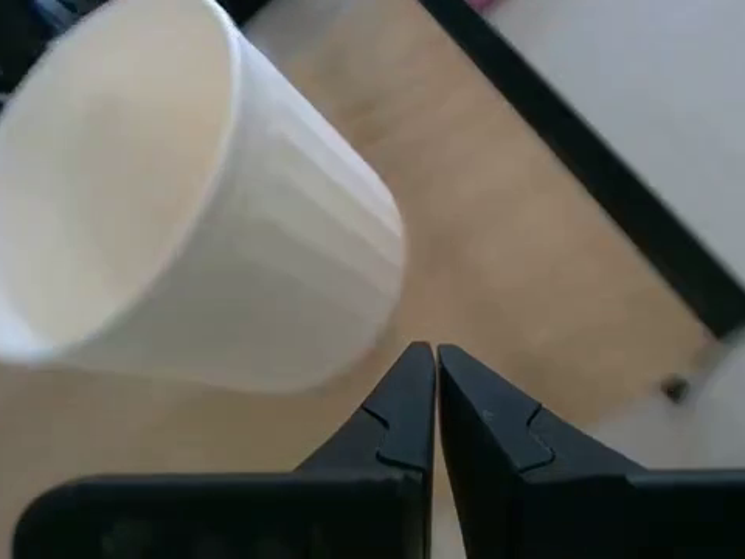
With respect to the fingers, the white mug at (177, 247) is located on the left.
